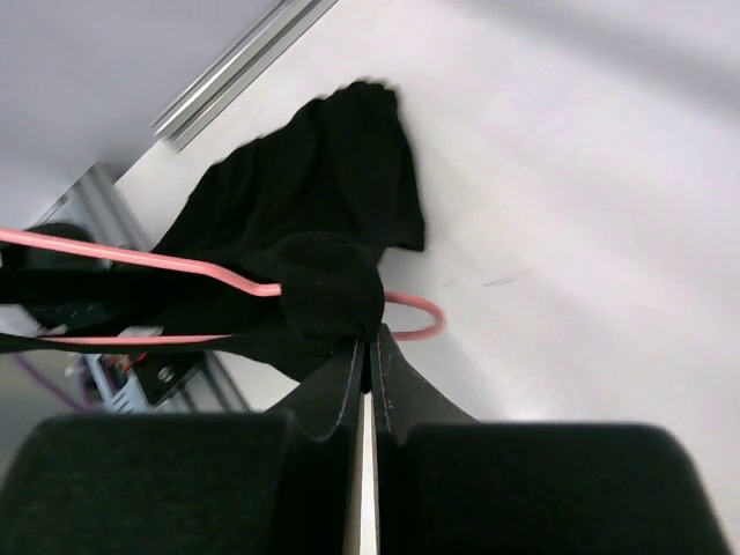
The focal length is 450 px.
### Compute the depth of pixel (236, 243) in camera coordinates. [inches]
18.2 in

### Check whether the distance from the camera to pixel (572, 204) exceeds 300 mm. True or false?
True

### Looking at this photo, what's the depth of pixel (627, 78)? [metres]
0.398 m

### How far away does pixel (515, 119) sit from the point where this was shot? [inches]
16.7 in

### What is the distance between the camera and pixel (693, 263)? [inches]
12.7 in

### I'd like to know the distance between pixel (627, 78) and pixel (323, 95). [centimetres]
32.0 cm

